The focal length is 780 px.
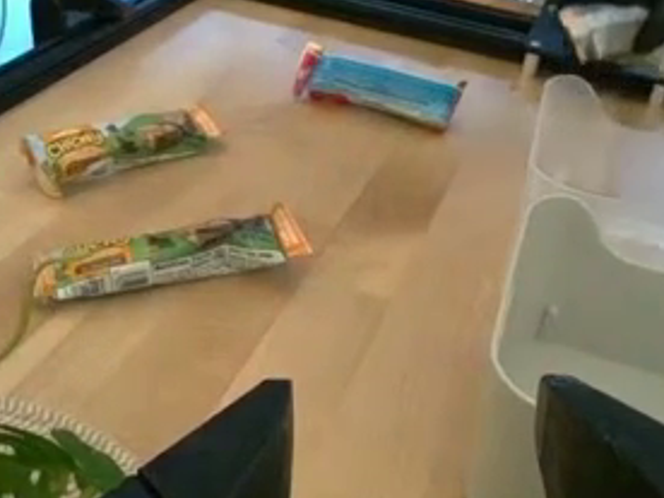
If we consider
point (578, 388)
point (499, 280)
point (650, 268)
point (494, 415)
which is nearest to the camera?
point (578, 388)

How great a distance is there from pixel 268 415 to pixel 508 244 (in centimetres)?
38.5

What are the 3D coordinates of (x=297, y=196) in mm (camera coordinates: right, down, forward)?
(-21, -32, 475)

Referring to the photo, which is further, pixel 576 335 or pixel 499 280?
pixel 499 280

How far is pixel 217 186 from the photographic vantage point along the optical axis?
47.2cm

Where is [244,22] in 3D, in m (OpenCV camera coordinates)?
(-0.078, -0.199, 0.693)

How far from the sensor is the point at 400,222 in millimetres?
464

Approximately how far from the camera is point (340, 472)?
311mm

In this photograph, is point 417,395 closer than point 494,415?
No

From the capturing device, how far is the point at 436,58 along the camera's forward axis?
67.7 centimetres

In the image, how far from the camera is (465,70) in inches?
25.92

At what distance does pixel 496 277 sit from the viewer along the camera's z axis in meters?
0.430

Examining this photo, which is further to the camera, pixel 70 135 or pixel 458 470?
pixel 70 135

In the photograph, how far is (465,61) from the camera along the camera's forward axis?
679mm

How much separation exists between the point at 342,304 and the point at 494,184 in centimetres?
17.0

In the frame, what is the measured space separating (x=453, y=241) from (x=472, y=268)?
2.5 cm

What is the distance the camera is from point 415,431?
332mm

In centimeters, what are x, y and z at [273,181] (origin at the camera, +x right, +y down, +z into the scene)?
(-3.7, -4.1, 48.5)

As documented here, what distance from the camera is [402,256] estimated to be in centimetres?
43.6

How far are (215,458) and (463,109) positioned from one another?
1.810ft

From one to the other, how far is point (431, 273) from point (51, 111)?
0.281 metres

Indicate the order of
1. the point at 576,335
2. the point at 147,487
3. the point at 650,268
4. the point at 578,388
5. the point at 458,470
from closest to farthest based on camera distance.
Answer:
the point at 147,487, the point at 578,388, the point at 458,470, the point at 650,268, the point at 576,335

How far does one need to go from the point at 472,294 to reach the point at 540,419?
314mm
